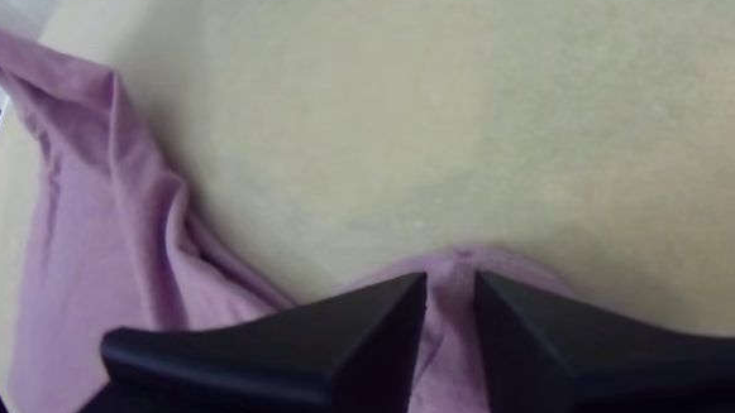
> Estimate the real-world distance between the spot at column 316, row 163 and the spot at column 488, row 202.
The direct distance between the spot at column 316, row 163 and the spot at column 488, row 202 works out to 7.3 cm.
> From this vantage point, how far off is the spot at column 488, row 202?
The spot at column 488, row 202 has a depth from the camera of 14.3 cm.
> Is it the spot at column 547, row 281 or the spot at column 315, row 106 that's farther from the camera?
Of the spot at column 547, row 281 and the spot at column 315, row 106, the more remote from the camera is the spot at column 315, row 106.
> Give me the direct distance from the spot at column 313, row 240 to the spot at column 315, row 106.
Measured point to point, the spot at column 313, row 240 and the spot at column 315, row 106 are 5.8 cm apart.
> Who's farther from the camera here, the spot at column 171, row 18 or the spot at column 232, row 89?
From the camera's viewpoint, the farther of the spot at column 171, row 18 and the spot at column 232, row 89 is the spot at column 171, row 18.
